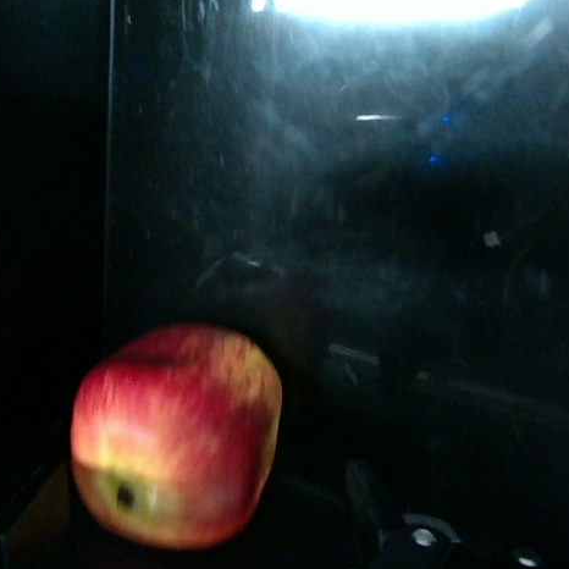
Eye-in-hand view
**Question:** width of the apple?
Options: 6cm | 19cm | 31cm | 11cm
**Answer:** 6cm

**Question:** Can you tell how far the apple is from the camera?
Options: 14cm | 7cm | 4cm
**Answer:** 14cm

